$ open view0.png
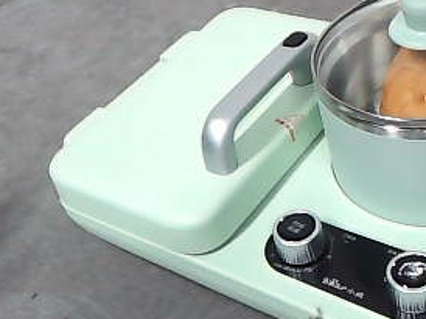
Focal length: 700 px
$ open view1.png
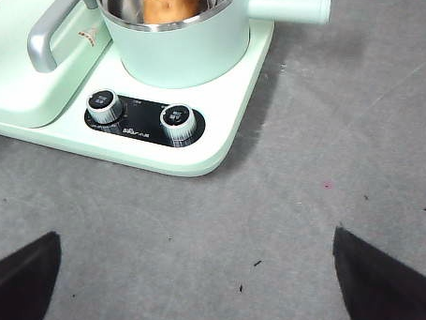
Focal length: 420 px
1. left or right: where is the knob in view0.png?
Right.
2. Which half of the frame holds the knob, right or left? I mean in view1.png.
Left.
